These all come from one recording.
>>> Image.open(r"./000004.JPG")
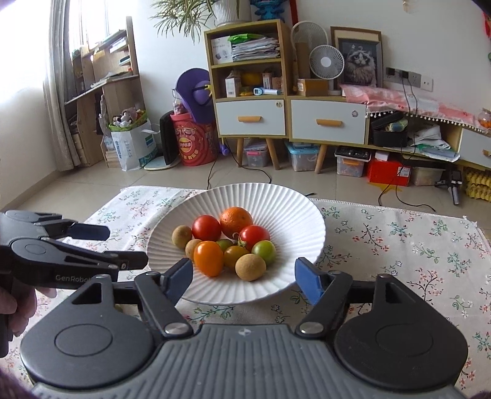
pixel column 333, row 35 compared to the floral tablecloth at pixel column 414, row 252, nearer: the floral tablecloth at pixel column 414, row 252
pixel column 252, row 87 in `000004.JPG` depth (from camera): 1.101 m
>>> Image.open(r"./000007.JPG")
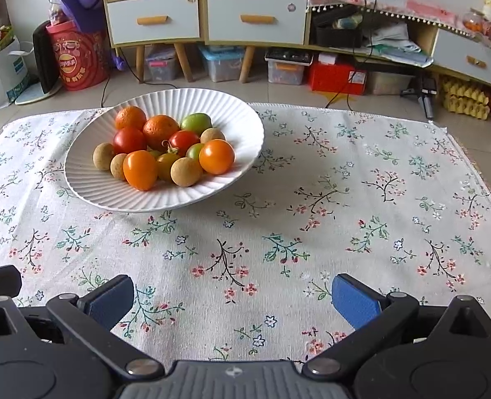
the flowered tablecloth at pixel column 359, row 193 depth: 0.313 m
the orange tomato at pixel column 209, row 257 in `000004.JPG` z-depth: 0.225 m
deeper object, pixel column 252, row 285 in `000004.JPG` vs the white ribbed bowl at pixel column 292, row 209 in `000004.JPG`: the white ribbed bowl at pixel column 292, row 209 in `000004.JPG`
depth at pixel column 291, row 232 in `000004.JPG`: 0.270 m
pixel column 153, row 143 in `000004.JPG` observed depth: 1.565 m
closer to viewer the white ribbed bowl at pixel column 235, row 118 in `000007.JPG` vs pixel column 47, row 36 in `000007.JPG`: the white ribbed bowl at pixel column 235, row 118 in `000007.JPG`
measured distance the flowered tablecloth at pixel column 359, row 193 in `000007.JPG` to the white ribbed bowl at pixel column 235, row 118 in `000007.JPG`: 0.159 m
